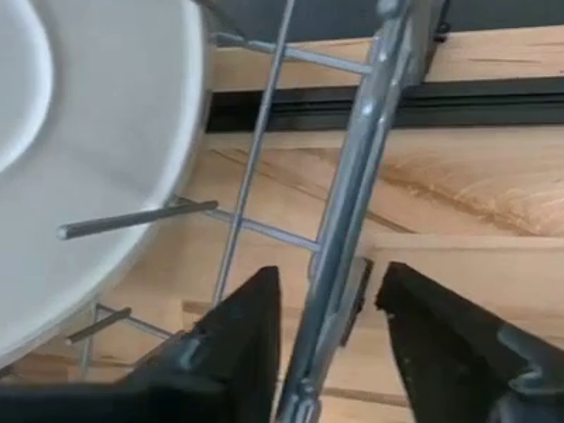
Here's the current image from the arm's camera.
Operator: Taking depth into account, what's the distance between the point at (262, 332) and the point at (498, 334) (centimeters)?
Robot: 3.7 centimeters
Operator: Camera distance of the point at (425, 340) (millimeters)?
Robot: 81 millimeters
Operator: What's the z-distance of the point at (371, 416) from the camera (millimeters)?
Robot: 228 millimeters
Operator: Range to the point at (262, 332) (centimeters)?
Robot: 7.7 centimeters
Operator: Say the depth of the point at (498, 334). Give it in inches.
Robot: 2.7 inches
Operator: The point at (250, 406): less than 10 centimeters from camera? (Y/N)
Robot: Y
